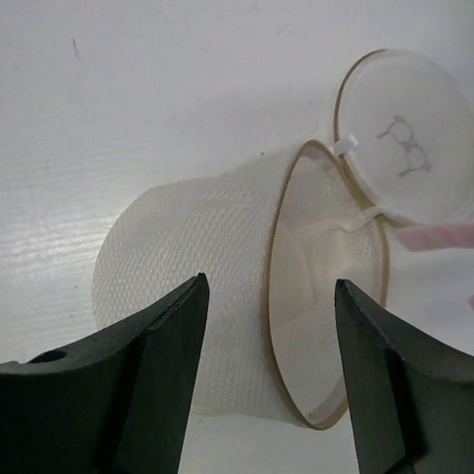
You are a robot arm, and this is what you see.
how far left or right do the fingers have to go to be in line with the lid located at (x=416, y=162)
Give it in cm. About 12.0 cm to the right.
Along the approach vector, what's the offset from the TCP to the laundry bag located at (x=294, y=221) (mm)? The laundry bag located at (x=294, y=221): 130 mm.
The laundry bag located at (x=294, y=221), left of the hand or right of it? The laundry bag located at (x=294, y=221)? right.
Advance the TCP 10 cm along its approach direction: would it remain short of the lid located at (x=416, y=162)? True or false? True.
